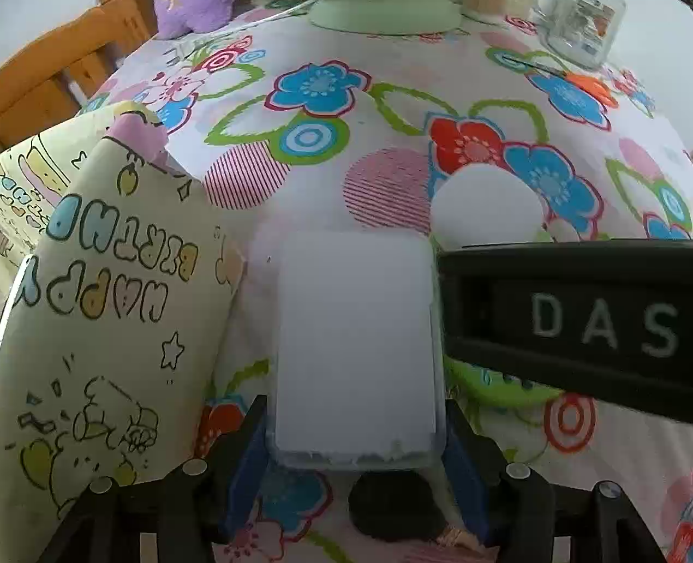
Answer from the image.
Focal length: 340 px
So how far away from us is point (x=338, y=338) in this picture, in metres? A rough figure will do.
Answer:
0.10
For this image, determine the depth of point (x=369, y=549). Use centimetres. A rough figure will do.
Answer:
10
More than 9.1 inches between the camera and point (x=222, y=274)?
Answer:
nope
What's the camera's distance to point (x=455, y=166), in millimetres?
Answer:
177
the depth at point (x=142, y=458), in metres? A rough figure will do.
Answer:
0.08
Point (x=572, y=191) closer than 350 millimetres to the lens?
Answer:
yep
